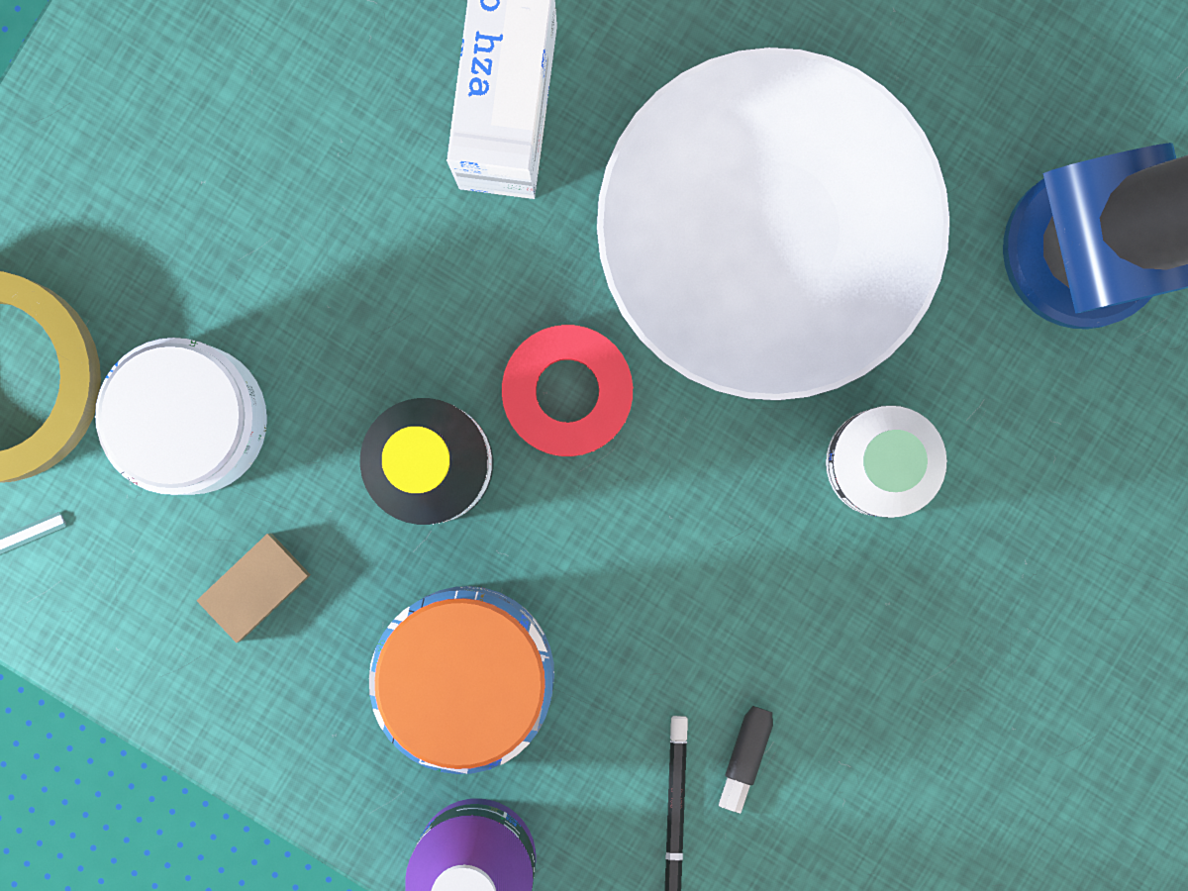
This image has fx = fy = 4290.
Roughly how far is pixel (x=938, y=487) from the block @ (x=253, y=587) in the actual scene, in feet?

Approx. 1.1 feet

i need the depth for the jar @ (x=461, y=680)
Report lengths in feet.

Approx. 6.7 feet

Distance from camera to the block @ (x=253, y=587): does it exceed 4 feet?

Yes

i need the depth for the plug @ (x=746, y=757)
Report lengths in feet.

Approx. 7.0 feet

